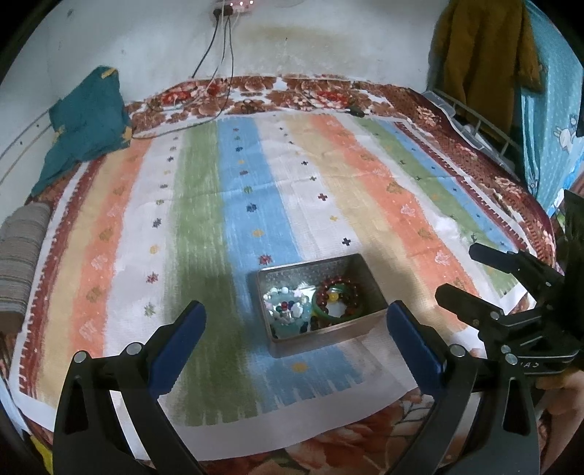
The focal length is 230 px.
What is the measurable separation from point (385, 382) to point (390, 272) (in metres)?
0.190

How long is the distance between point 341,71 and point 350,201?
90.4cm

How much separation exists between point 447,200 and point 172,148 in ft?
2.571

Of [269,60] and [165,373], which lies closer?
[165,373]

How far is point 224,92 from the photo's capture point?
773 millimetres

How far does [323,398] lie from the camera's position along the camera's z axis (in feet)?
0.636

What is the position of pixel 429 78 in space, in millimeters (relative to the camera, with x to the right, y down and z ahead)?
(833, -1012, 936)

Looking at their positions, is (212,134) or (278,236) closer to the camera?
(278,236)

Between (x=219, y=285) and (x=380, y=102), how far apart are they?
1052 millimetres

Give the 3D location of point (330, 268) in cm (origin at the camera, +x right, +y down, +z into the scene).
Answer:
(4.7, 3.7, 29.9)

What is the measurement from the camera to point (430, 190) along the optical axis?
52.7cm

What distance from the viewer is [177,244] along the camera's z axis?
34.1cm

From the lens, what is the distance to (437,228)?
43.5 cm

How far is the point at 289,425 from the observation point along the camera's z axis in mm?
164

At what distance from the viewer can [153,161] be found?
487 mm

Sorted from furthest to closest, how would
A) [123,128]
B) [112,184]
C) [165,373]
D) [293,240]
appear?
[123,128] > [112,184] > [293,240] > [165,373]

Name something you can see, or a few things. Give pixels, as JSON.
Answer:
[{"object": "pale blue-and-white beaded bracelet", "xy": [288, 311]}, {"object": "dark red bead bracelet", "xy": [341, 289]}, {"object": "green bangle", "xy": [323, 313]}]

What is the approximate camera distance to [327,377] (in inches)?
8.73
